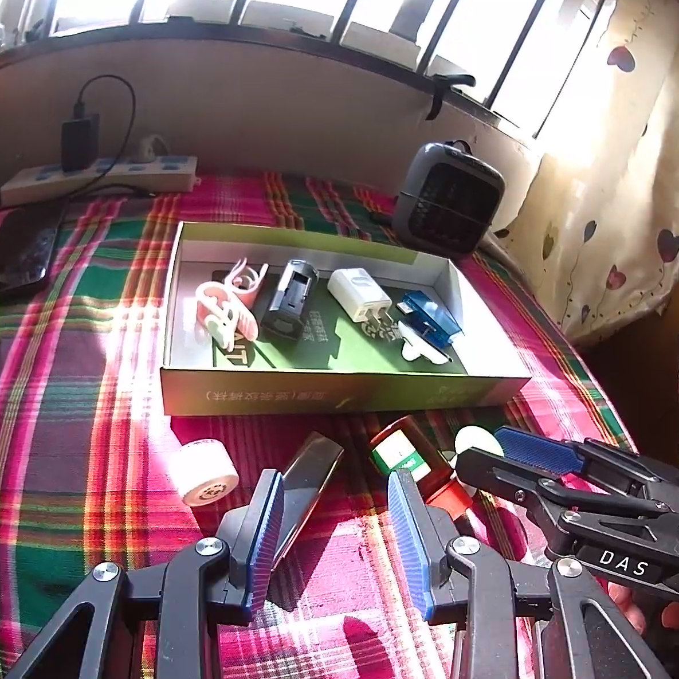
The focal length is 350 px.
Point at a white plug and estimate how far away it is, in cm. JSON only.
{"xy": [361, 290], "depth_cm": 24.8}
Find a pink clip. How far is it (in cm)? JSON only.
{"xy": [225, 308], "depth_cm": 20.3}
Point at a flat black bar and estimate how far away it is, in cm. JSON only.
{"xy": [312, 473], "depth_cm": 16.1}
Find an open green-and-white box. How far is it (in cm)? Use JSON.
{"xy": [334, 393], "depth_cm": 18.0}
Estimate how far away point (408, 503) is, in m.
0.10
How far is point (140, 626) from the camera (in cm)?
6.2
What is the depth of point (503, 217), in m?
0.54
